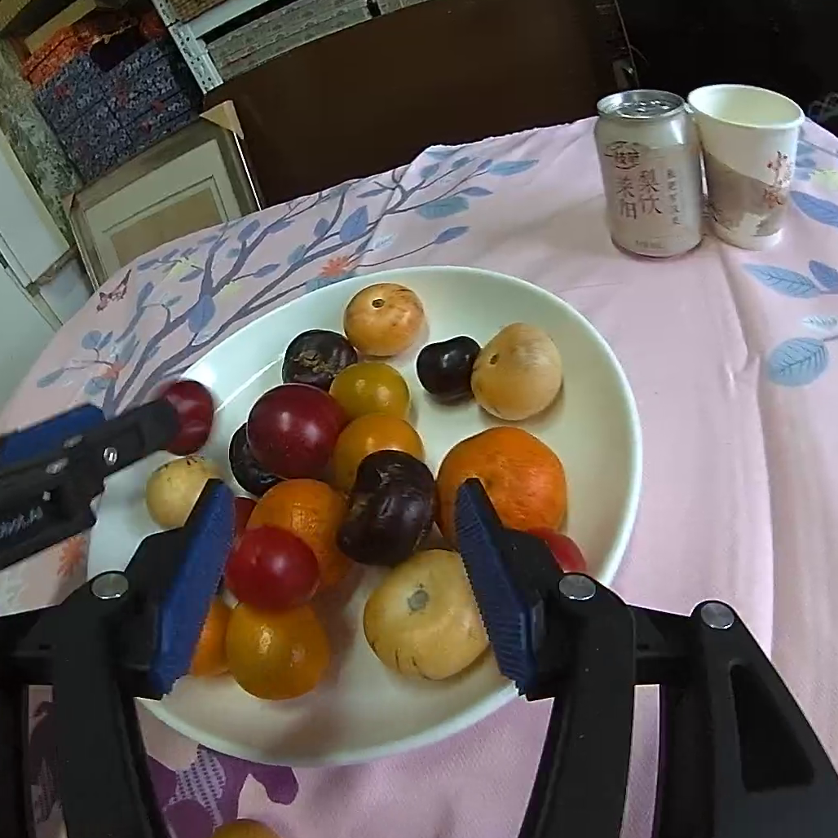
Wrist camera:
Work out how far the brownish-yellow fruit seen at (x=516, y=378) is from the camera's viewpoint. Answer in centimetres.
Looks like 19.5 centimetres.
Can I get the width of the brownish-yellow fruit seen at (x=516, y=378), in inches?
Something like 1.6 inches.
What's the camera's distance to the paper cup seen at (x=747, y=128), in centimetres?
About 17.2 centimetres.
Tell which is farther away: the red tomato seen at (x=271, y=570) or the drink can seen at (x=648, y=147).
The drink can is the more distant one.
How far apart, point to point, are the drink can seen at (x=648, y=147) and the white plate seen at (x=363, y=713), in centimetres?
Approximately 28.8 centimetres.
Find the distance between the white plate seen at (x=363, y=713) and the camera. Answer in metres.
Close to 0.139 metres.
